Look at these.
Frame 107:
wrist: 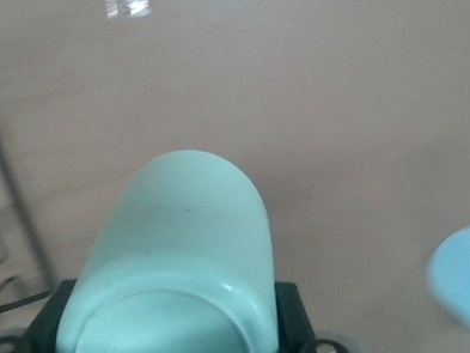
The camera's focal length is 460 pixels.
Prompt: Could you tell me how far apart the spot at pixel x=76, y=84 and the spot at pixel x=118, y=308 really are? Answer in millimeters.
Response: It's about 304 mm.

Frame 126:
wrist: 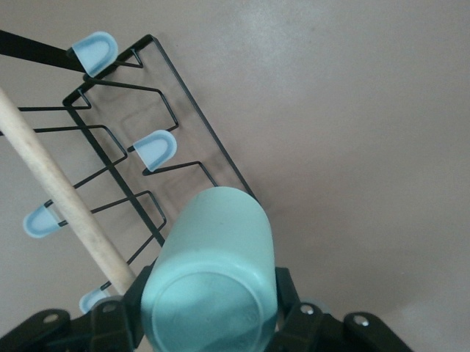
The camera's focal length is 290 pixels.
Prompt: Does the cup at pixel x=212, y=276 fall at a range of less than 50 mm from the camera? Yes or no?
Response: No

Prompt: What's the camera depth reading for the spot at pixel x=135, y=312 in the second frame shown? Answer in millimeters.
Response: The camera is 121 mm from the spot at pixel x=135, y=312 in the second frame shown.

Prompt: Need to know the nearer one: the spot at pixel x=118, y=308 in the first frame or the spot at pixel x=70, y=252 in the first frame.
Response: The spot at pixel x=118, y=308 in the first frame sits closer.

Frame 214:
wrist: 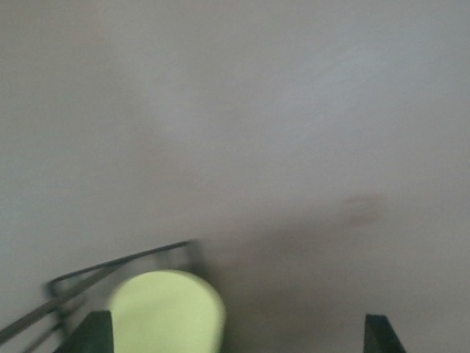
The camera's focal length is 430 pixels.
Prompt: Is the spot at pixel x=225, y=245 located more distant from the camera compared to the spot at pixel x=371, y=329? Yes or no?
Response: Yes

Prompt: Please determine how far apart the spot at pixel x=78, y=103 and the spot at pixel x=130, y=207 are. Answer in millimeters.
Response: Around 101 mm, point to point.

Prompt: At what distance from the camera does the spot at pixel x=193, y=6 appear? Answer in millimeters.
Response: It's about 361 mm away.

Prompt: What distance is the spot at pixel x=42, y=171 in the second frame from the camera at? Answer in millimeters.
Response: Estimated at 147 mm.

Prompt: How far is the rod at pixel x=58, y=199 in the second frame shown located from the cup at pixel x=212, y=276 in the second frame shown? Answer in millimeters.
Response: My estimate is 99 mm.

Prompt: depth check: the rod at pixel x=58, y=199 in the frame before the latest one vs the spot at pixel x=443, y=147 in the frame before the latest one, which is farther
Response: That's the spot at pixel x=443, y=147 in the frame before the latest one.

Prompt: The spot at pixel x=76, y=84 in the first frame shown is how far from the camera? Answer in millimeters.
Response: I'd estimate 373 mm.

